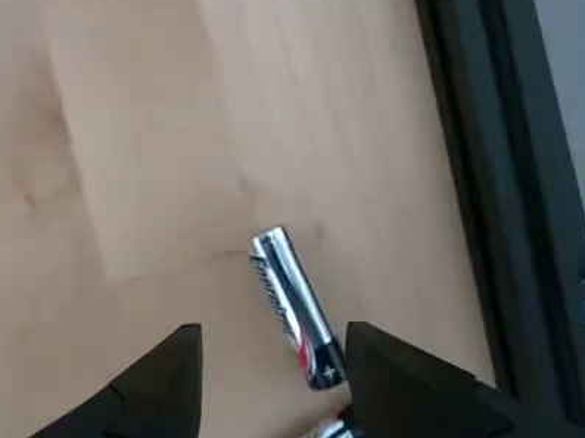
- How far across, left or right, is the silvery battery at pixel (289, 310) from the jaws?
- Right 0.7 cm.
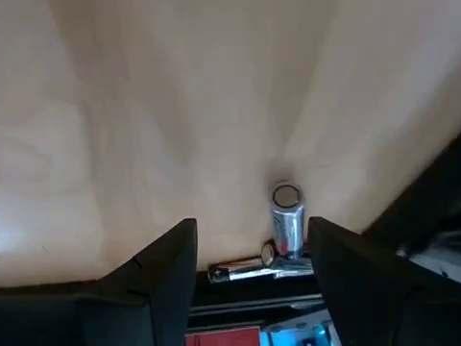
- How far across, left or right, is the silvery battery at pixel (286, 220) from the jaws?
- Right 1.5 cm.
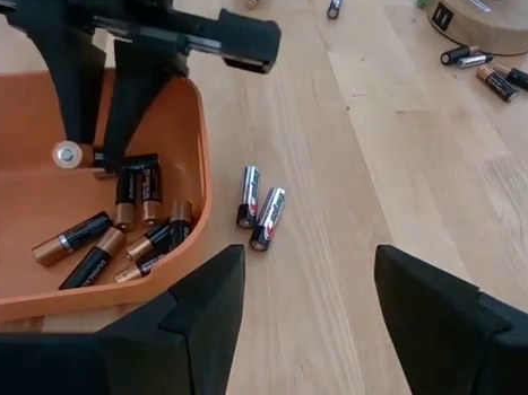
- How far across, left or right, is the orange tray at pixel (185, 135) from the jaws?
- Left 7.8 cm.
